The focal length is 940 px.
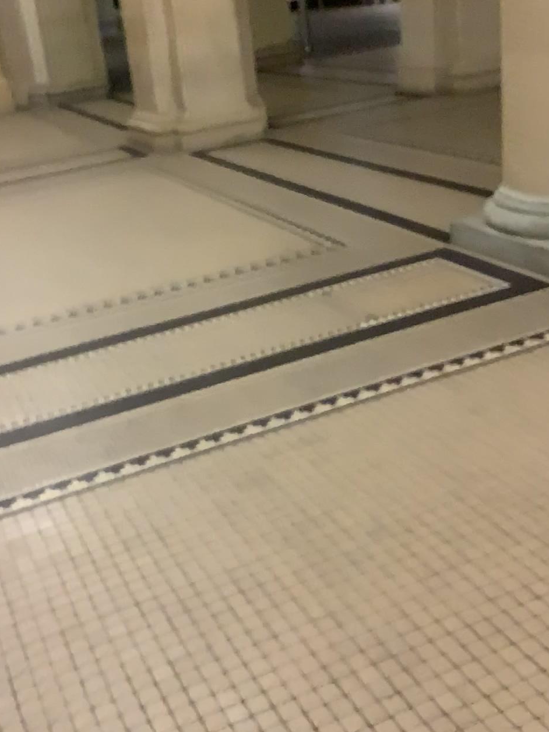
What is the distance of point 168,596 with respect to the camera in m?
2.15

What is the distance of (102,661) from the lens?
1961mm

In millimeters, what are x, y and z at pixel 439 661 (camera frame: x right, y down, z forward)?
(318, 574, 1874)

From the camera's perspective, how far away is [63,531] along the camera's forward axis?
2451 mm

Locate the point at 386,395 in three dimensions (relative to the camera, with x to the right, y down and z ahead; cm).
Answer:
(35, 9, 297)

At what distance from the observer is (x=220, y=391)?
3.15m

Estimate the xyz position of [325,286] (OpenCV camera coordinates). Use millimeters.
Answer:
(214, -336, 3971)

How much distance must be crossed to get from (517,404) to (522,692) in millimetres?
1178

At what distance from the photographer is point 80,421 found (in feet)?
10.0

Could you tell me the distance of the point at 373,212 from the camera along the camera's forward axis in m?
4.92

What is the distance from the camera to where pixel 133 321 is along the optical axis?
387 cm

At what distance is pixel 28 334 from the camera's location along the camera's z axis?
3.86 metres

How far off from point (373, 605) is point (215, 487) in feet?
2.20

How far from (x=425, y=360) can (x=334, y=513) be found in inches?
37.0

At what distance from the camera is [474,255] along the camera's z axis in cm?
407
